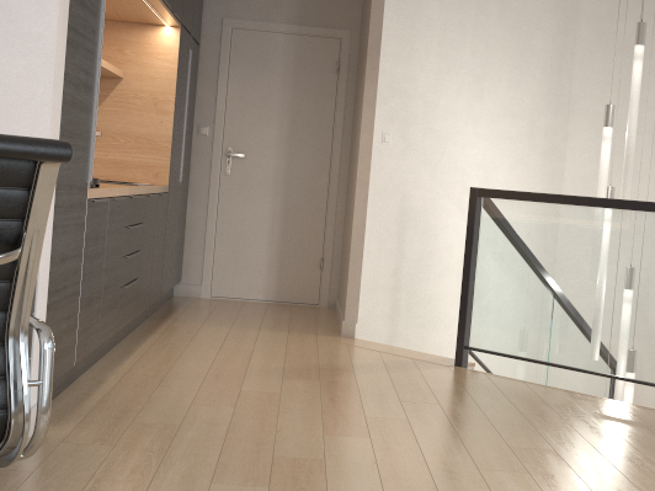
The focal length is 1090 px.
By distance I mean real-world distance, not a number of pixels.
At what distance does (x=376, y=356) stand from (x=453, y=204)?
5.38 ft

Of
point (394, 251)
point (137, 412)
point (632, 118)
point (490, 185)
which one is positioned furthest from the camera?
point (490, 185)

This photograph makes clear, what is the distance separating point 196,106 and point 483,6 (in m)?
2.32

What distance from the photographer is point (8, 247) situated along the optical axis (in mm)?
1919

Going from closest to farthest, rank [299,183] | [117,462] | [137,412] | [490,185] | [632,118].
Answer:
[117,462] → [137,412] → [632,118] → [490,185] → [299,183]

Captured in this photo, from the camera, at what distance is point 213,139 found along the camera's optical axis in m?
8.34

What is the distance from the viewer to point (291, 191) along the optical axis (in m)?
8.38

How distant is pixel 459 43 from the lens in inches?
288

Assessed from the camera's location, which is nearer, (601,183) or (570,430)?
(570,430)

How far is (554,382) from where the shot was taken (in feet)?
22.3

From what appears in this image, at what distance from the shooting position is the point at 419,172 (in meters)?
7.13

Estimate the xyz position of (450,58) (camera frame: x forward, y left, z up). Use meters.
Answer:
(7.25, -0.82, 1.25)

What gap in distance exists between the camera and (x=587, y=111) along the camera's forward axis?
27.5ft

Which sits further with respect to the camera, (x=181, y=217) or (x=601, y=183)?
(x=181, y=217)

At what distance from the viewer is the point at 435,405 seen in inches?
193

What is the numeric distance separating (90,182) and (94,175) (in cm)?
250

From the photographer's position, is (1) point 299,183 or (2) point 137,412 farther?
(1) point 299,183

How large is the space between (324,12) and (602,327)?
3.86m

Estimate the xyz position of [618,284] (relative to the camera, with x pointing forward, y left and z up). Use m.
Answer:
(5.40, -1.46, -0.20)

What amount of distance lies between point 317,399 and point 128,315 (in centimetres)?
151

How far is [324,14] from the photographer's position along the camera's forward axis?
8.31 m

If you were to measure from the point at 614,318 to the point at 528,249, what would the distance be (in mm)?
622

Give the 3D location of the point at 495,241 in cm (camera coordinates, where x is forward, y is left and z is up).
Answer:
(592, -92, 2)
